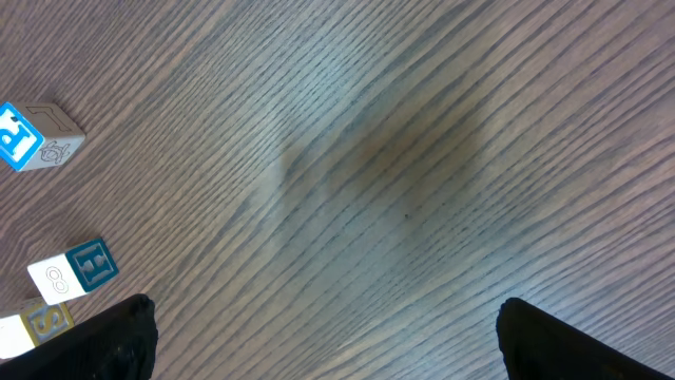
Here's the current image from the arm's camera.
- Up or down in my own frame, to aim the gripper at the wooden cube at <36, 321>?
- Down.
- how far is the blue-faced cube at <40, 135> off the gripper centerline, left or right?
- Left by 17.7 cm.
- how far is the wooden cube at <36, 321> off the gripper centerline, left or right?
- Left by 21.2 cm.
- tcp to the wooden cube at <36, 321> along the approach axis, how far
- 10.6 cm.
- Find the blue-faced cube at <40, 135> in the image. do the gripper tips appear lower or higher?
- Lower.
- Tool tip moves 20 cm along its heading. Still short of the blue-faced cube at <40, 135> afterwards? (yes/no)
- No.
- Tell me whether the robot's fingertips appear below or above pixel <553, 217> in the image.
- Below.
